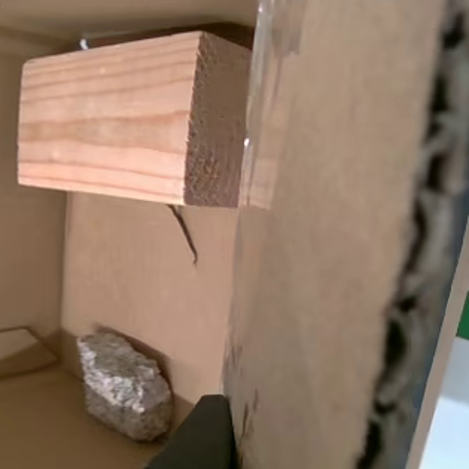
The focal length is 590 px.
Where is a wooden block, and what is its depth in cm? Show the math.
Location: (133, 119)
Edges: (127, 197), (137, 41)
Size in the image = sqrt((137 - 127)**2 + (197 - 41)**2) = 156 px
True size ~ 5.8 cm
Distance = focal length * true size / size in the image = 590 * 5.8 / 156 = 21.9 cm
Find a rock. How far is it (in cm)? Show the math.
Location: (127, 387)
Edges: (120, 337), (134, 439)
Size in the image = sqrt((134 - 120)**2 + (439 - 337)**2) = 103 px
True size ~ 5.3 cm
Distance = focal length * true size / size in the image = 590 * 5.3 / 103 = 30.4 cm
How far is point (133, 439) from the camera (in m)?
0.303
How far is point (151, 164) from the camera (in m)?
0.221
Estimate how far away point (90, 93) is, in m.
0.242
